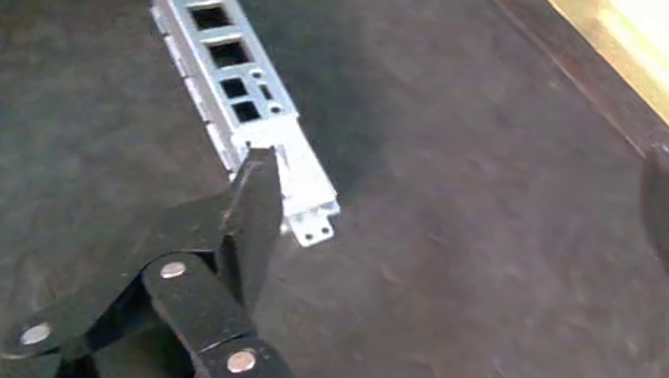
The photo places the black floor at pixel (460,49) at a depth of three hundred nineteen millimetres.
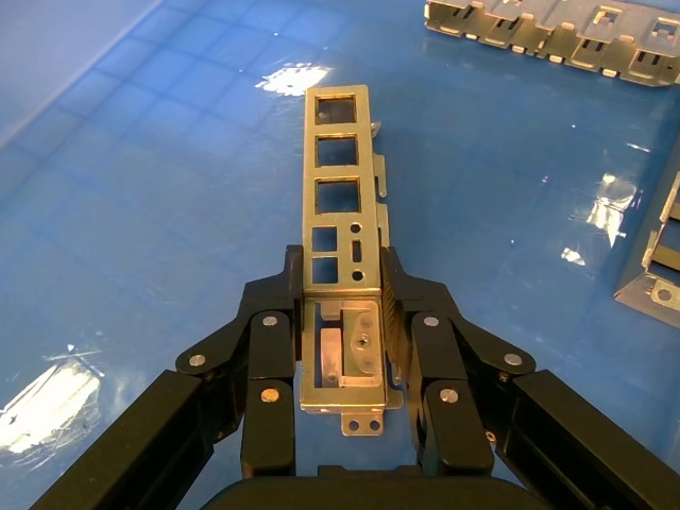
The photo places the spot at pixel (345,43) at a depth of two hundred forty-three millimetres.
